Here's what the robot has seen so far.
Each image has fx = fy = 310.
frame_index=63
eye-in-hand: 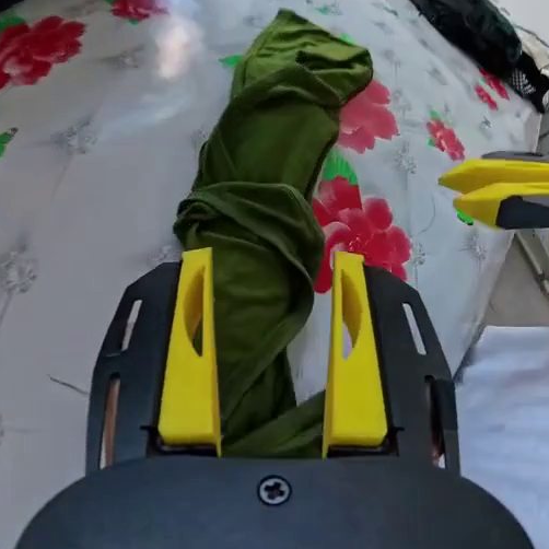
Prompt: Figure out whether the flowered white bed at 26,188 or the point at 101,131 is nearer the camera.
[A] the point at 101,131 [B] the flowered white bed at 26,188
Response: B

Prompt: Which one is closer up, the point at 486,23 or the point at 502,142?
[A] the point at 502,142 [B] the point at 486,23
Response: A

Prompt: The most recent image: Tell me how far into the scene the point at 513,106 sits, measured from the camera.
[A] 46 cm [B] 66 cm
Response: B

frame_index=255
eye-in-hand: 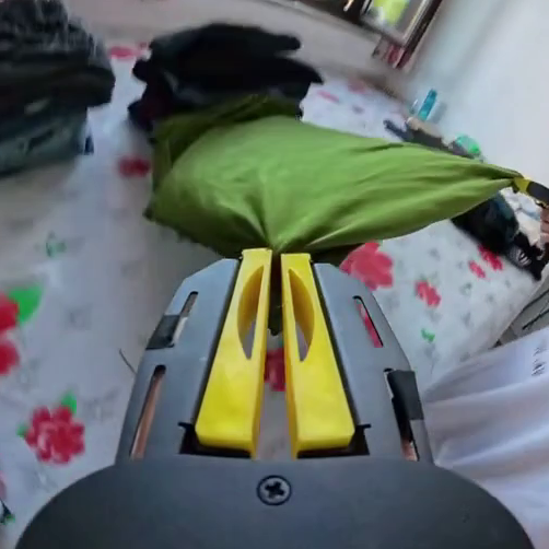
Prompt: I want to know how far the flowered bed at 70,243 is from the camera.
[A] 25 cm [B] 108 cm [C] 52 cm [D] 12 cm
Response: C

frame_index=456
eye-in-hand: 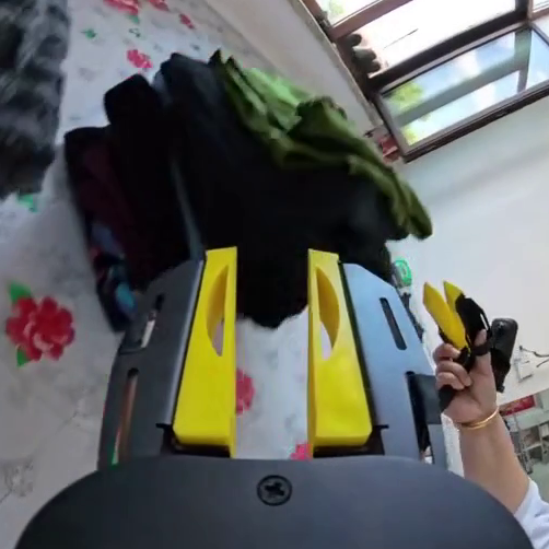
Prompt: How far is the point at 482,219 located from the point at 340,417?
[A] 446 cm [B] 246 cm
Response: B

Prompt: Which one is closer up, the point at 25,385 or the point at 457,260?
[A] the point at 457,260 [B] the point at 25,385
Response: B

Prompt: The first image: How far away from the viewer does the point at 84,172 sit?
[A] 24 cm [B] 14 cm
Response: A

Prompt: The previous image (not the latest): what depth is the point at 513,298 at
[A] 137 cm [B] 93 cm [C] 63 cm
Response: B

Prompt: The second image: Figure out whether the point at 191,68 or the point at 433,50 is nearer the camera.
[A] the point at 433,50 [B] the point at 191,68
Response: B

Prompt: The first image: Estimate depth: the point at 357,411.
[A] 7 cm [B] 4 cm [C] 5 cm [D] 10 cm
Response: A

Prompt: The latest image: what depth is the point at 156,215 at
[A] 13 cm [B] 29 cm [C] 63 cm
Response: B

